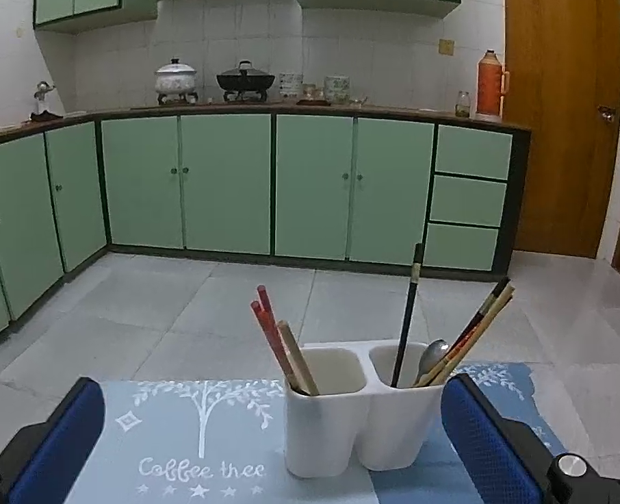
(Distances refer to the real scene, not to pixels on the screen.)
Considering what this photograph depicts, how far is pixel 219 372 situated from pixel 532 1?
253.5 cm

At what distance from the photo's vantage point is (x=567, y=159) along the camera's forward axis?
2223mm

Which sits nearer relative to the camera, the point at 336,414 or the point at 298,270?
the point at 336,414

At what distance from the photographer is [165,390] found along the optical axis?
1.577ft

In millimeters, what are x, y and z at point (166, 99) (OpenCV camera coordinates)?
(-754, -822, 2052)

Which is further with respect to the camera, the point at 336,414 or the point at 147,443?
the point at 147,443

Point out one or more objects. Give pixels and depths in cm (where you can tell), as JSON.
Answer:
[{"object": "white two-compartment plastic utensil holder", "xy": [358, 419], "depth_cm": 35.6}, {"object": "upright black chopstick", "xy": [408, 312]}, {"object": "metal spoon", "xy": [437, 354], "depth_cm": 38.6}]

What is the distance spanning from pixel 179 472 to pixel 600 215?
9.498 feet

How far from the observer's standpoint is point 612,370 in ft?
4.274

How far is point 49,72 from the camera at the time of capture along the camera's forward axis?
205.6cm

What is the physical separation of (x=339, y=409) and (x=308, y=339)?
1.181 meters

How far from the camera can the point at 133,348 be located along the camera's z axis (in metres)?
1.377

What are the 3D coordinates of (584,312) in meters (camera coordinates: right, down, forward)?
(1.360, 0.287, 1.731)

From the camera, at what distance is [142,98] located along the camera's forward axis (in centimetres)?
235.6

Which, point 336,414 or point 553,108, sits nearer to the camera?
point 336,414

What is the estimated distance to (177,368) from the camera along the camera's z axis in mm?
1300

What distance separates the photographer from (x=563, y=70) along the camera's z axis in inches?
79.63

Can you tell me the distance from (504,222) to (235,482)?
184.7cm
